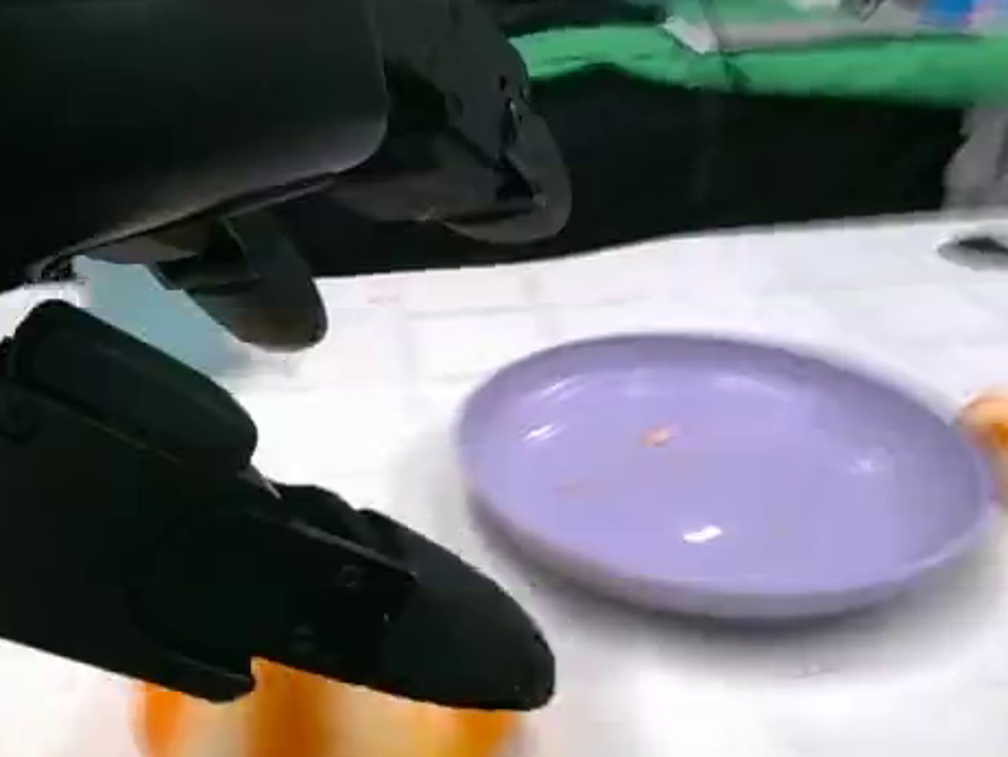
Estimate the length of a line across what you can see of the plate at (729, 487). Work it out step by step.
Real span ~ 18.9 cm
Edge pixels: (454, 438), (991, 521)
Span in the image = sqrt((991 - 454)**2 + (521 - 438)**2) = 543 px
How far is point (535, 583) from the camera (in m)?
0.305
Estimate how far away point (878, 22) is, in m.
1.015
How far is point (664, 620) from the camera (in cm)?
28.5
